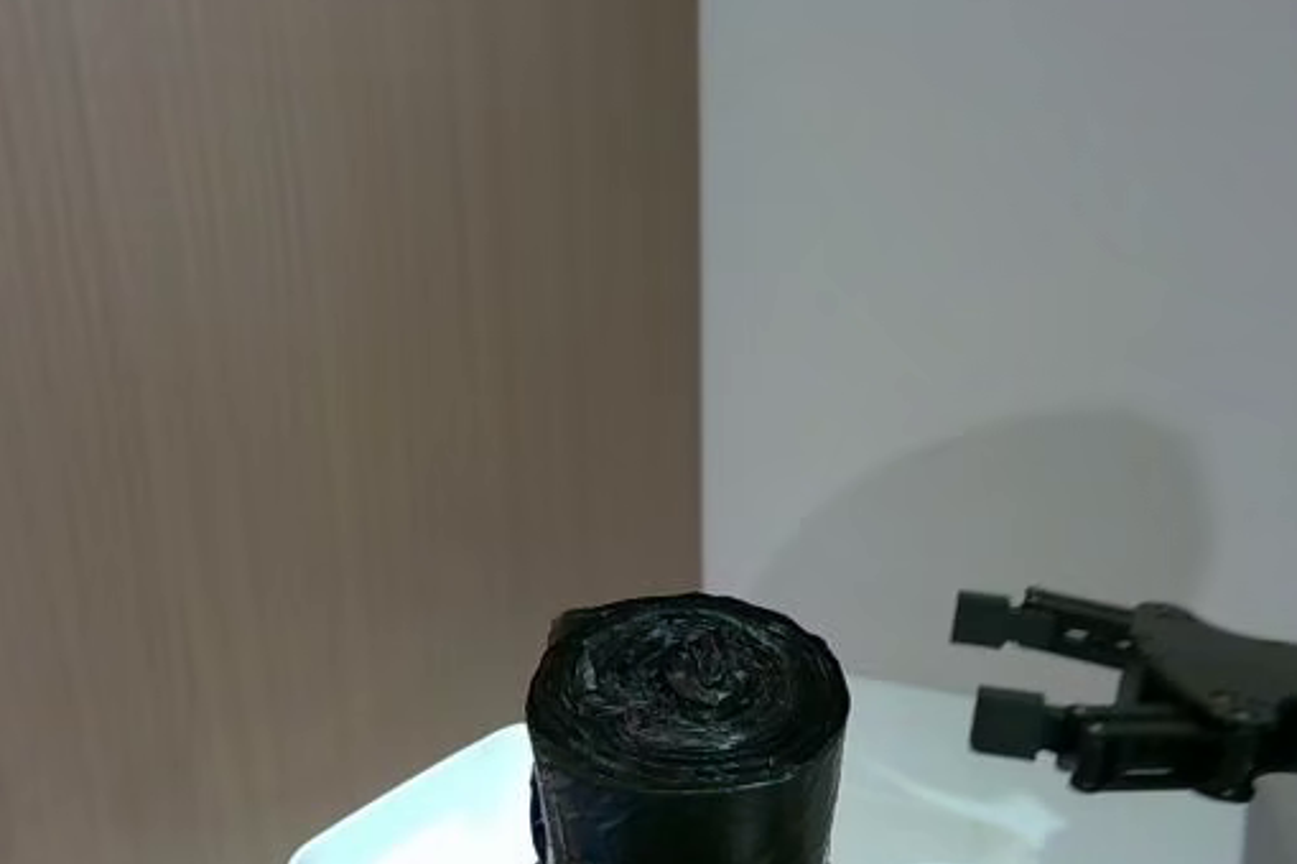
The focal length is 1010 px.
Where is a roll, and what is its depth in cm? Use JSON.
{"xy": [684, 717], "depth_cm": 13.9}
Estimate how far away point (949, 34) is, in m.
0.78
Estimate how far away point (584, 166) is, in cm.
78.4
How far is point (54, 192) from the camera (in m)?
0.46
